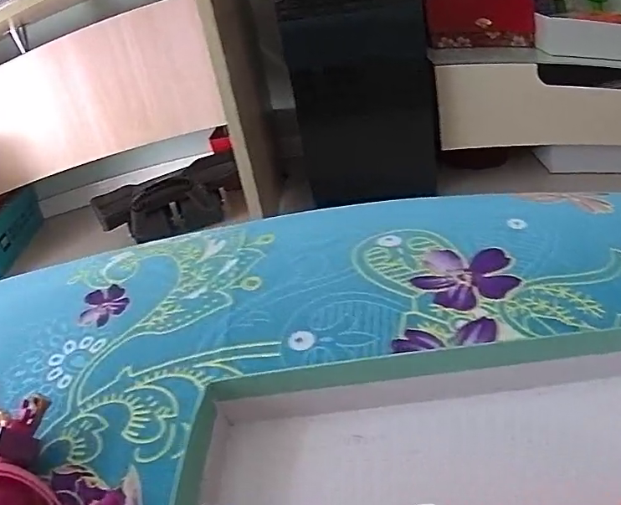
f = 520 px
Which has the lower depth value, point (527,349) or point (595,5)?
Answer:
For point (527,349) versus point (595,5), closer to the camera is point (527,349).
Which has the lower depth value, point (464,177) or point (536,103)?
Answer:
For point (464,177) versus point (536,103), closer to the camera is point (536,103).
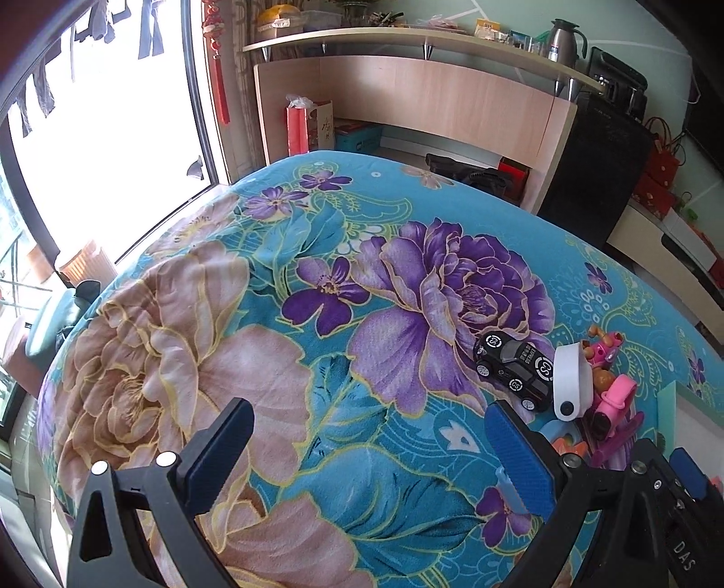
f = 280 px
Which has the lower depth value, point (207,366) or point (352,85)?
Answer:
For point (207,366) versus point (352,85), closer to the camera is point (207,366).
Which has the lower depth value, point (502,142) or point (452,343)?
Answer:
For point (502,142) versus point (452,343), closer to the camera is point (452,343).
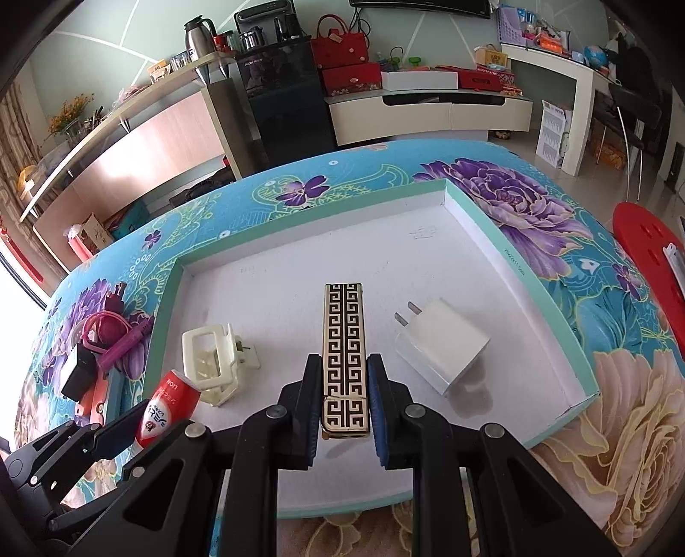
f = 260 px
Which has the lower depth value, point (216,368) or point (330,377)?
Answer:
For point (216,368) versus point (330,377), closer to the camera is point (330,377).
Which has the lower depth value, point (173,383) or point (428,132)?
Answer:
For point (173,383) versus point (428,132), closer to the camera is point (173,383).
